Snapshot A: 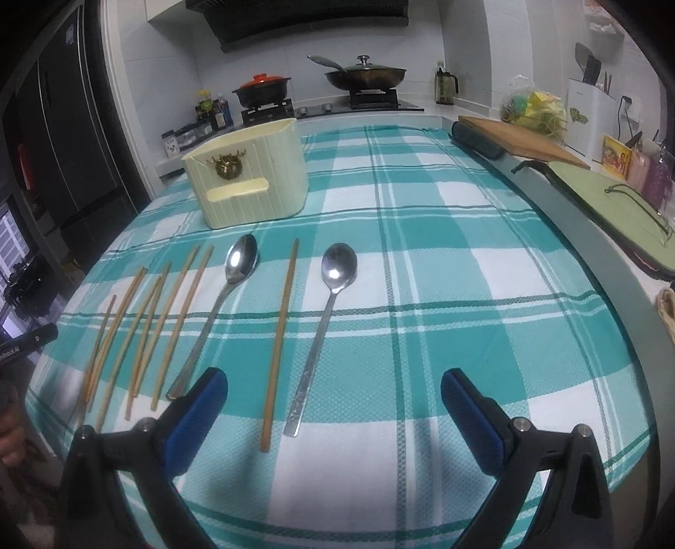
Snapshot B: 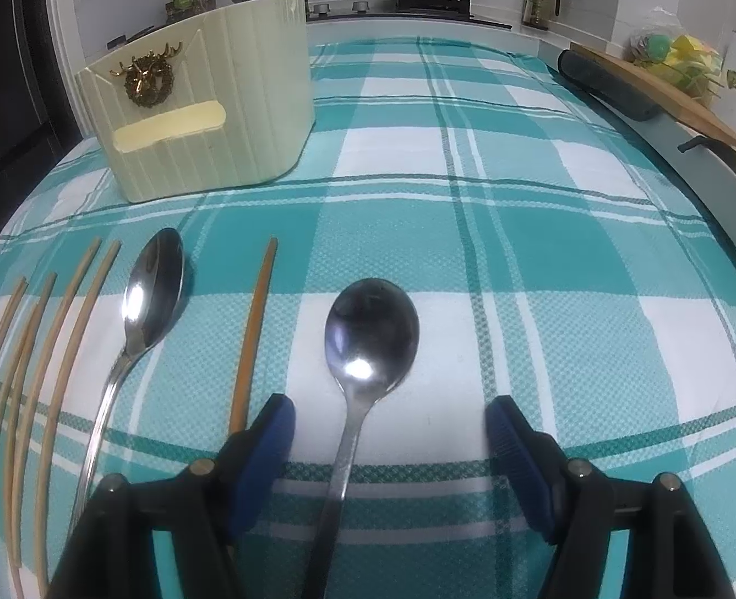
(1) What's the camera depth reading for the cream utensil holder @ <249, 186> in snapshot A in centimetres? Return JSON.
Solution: {"estimate_cm": 31.5}
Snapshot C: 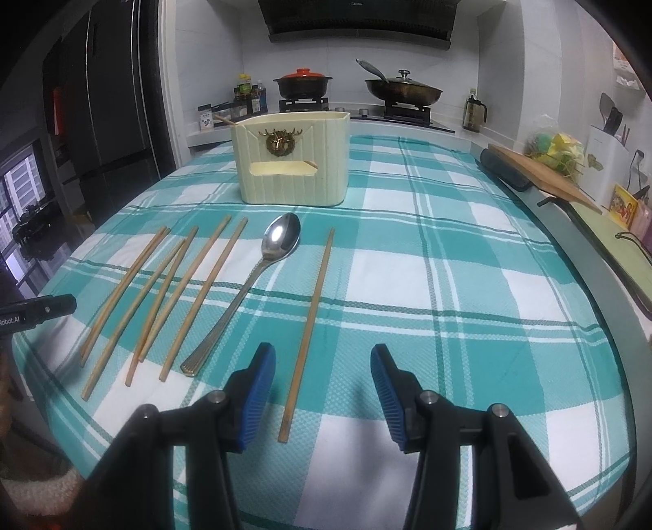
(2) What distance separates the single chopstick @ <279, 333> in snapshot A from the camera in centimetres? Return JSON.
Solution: {"estimate_cm": 21.4}
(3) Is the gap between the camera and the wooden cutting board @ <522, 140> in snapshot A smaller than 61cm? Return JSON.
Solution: {"estimate": true}
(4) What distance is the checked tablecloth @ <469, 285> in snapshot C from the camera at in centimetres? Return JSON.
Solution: {"estimate_cm": 22.0}
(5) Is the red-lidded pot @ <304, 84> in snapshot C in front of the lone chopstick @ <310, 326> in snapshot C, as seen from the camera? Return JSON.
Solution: {"estimate": false}
